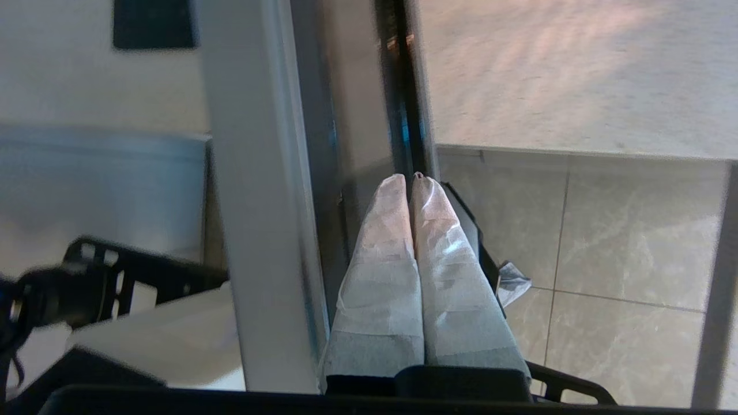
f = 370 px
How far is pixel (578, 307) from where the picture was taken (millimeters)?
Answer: Depth: 1008 millimeters.
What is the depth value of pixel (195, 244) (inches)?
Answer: I'd say 44.9 inches.
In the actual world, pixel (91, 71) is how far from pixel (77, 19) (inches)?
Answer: It's about 2.8 inches.
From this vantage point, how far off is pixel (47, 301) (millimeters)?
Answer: Roughly 449 millimeters.
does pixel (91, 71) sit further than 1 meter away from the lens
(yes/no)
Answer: no
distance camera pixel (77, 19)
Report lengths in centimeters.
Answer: It's roughly 49.6 centimeters from the lens.
